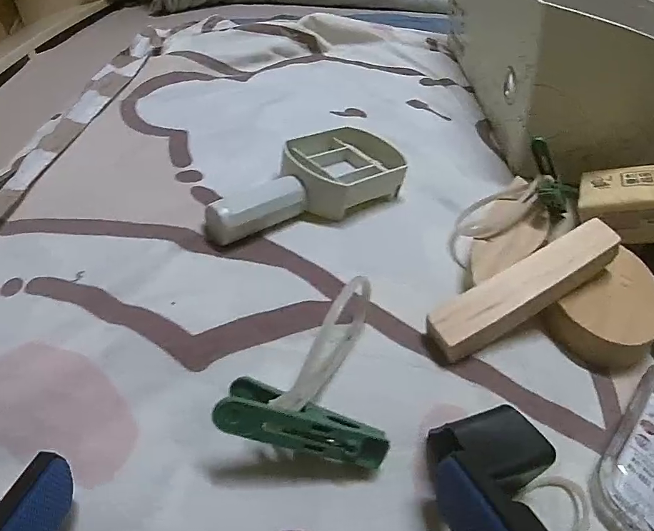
Is the spot at pixel <495, 53> in front of the spot at pixel <73, 304>, as seen from the camera? Write 1 for yes and 0 for no. Answer: 0
What is the direct line distance between the spot at pixel <174, 144> and the spot at pixel <79, 161>? Answer: The distance is about 0.058m.
Estimate the camera's range to the spot at pixel <447, 100>. Answer: About 0.326m.
Please tell me the depth of the spot at pixel <64, 236> as seen from the camera. Answer: That's 0.178m.
For this image, determine the depth of the spot at pixel <174, 144>. Answer: Roughly 0.247m.
Is the spot at pixel <351, 0> set back farther from the camera than the spot at pixel <79, 161>? Write 1 for yes and 0 for no. Answer: 1
